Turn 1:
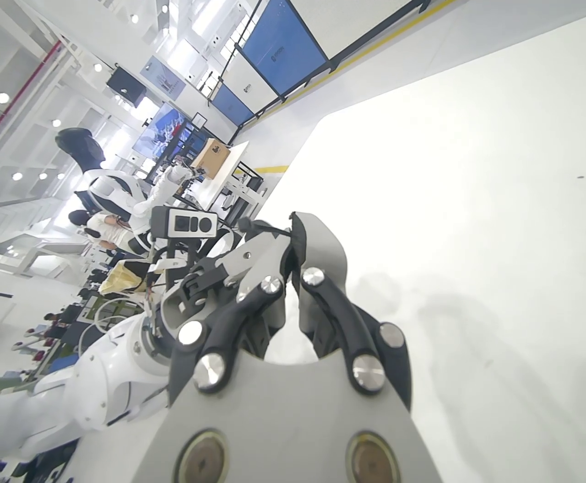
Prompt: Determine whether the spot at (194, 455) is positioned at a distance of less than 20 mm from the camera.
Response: No

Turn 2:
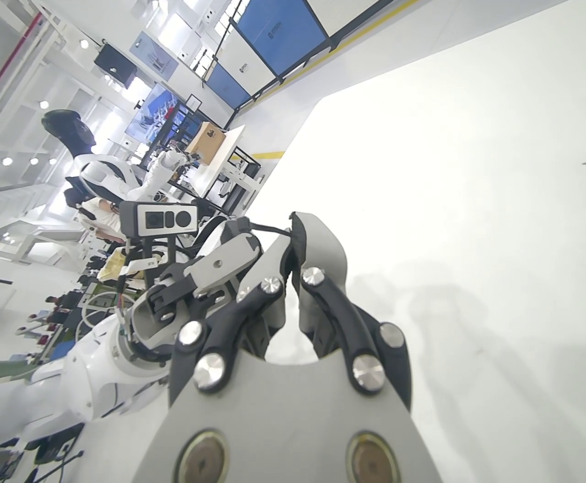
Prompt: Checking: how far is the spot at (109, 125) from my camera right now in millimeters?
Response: 3916 mm

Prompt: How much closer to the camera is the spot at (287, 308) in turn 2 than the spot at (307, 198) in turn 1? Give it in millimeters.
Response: 143 mm

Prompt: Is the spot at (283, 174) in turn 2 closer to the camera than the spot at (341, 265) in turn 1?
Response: No

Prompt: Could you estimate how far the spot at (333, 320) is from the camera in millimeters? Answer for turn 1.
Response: 75 mm

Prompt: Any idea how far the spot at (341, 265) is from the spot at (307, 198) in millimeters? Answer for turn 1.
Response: 395 mm

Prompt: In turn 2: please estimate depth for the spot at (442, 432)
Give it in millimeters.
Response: 161 mm

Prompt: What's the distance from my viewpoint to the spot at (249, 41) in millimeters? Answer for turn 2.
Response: 3054 mm

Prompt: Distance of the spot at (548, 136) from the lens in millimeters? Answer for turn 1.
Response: 211 mm

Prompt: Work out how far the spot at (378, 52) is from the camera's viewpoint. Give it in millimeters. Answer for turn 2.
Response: 1817 mm

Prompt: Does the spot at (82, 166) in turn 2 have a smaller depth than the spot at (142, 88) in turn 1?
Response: Yes

